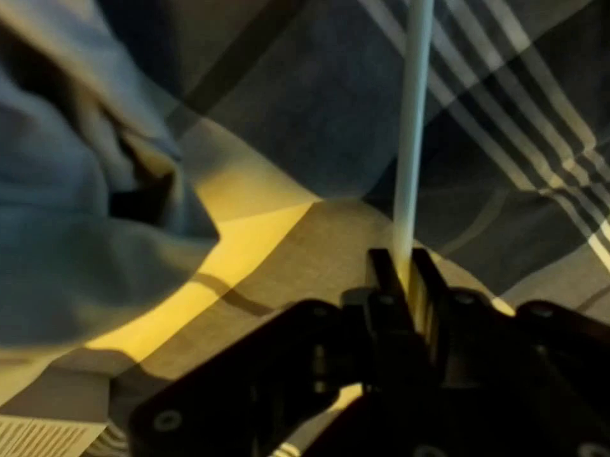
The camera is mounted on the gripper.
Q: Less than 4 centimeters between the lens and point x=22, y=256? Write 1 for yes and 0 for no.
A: 0
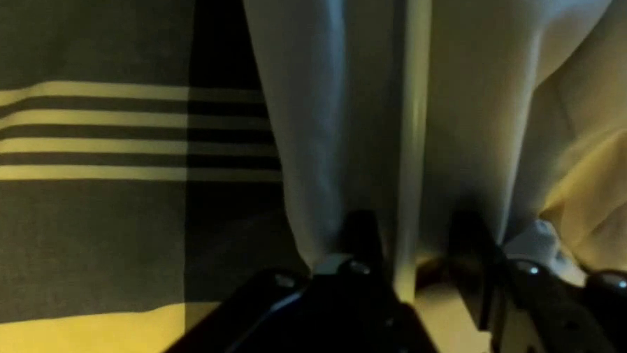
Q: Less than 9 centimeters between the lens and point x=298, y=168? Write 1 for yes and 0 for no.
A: 0
